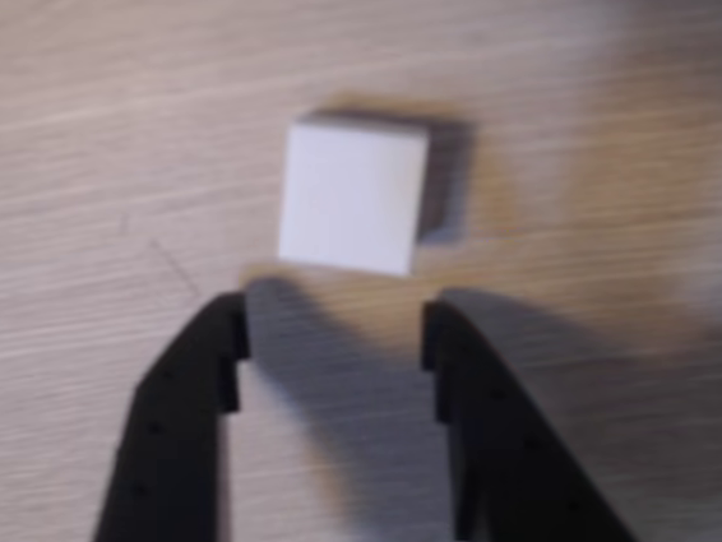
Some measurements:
<question>I want to know how far the surface at [646, 412] is from the surface at [373, 109].
a: 8.8 cm
b: 2.7 cm
c: 4.8 cm
d: 1.5 cm</question>
<answer>a</answer>
<question>I want to know how far the surface at [612, 258] is from the surface at [552, 199].</question>
<answer>1.7 cm</answer>
<question>I want to know how far the surface at [271, 286] is from the surface at [655, 397].
a: 28.4 cm
b: 8.6 cm
c: 15.6 cm</question>
<answer>b</answer>
<question>Depth estimate for the surface at [612, 258], please.
a: 37.3 cm
b: 19.6 cm
c: 10.3 cm
d: 71.1 cm</question>
<answer>c</answer>
<question>Quick one: depth of the surface at [646, 412]?
a: 11.5 cm
b: 21.4 cm
c: 40.1 cm
d: 75.0 cm</question>
<answer>a</answer>
<question>I want the one farther from the camera, the surface at [189, 522] or the surface at [655, 397].
a: the surface at [655, 397]
b: the surface at [189, 522]</question>
<answer>a</answer>
